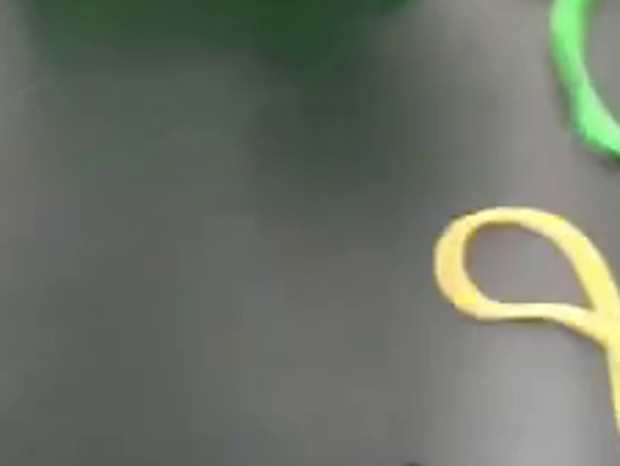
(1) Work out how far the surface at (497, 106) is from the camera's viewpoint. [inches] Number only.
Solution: 8.3
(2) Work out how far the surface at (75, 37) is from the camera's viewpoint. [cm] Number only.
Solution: 22.6
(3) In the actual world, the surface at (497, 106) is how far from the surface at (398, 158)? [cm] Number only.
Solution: 2.7
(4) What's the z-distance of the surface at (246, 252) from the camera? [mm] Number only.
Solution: 201
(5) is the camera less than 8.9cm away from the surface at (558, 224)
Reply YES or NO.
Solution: NO
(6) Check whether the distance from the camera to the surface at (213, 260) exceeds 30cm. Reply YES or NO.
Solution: NO
